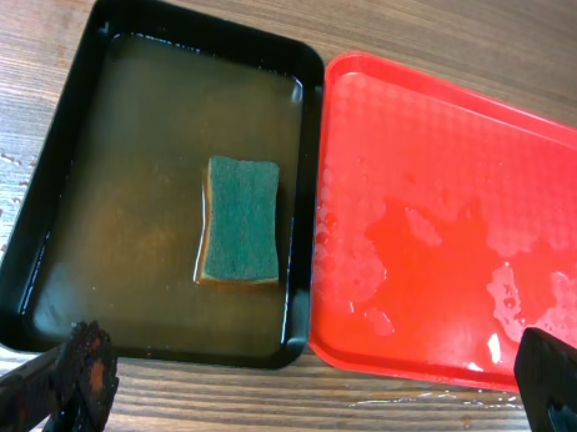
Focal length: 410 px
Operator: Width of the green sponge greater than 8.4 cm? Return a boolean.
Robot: false
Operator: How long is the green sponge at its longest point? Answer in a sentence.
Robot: I'd say 9 cm.
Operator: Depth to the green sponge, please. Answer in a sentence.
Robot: I'd estimate 28 cm.
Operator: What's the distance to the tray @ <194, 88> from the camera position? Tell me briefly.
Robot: Looks like 35 cm.
